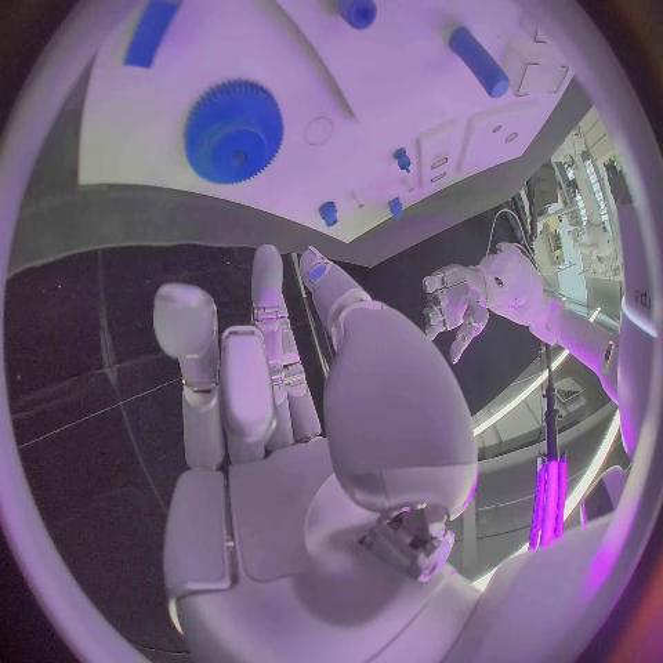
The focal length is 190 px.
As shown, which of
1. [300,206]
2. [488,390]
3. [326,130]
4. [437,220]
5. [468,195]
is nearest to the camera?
[326,130]

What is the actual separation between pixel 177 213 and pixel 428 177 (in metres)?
0.296

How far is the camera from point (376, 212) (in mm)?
282

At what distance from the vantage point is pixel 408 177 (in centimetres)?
20.4

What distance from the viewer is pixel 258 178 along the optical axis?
0.134 metres

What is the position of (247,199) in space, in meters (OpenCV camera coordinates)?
(-0.072, -0.100, 0.151)

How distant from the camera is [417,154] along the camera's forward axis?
6.25 inches

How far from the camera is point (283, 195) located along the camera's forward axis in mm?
168

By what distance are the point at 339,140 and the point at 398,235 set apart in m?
0.400

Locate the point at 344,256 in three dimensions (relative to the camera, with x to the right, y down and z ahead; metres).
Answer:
(0.053, -0.158, 0.473)

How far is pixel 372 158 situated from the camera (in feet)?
0.511

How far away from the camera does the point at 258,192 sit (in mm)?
150

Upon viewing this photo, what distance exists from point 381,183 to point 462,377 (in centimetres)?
128.3

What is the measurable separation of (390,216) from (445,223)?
1.049 ft

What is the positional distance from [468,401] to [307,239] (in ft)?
4.649

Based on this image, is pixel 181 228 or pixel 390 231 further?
pixel 390 231

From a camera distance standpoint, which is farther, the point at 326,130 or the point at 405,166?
the point at 405,166

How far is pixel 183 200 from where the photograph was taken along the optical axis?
113mm

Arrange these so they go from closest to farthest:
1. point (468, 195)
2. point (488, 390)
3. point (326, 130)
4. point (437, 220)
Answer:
point (326, 130), point (468, 195), point (437, 220), point (488, 390)

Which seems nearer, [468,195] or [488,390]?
[468,195]

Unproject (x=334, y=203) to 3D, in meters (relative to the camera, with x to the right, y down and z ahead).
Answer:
(0.014, -0.130, 0.217)

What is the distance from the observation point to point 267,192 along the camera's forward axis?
15.5 cm

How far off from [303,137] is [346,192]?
0.104 meters
